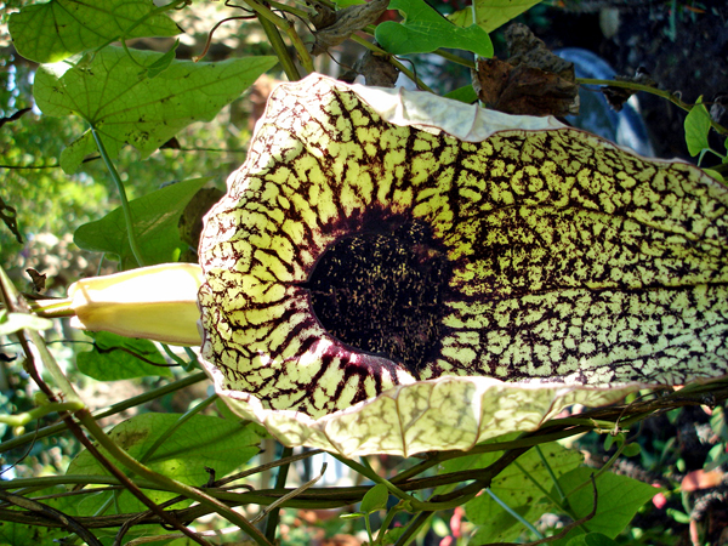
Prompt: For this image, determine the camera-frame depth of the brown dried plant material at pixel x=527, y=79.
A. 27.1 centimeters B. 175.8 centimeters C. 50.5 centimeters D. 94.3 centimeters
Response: A.

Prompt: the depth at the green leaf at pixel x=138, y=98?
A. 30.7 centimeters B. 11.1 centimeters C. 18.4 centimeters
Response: A.

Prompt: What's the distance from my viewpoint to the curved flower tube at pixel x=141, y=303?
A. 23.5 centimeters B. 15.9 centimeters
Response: A.

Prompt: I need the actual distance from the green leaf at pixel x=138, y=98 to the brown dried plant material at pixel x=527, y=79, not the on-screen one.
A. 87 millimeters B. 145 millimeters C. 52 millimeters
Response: B.

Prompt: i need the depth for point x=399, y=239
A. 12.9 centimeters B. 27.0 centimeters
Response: B.

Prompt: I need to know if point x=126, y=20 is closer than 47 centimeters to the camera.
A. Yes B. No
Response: A.

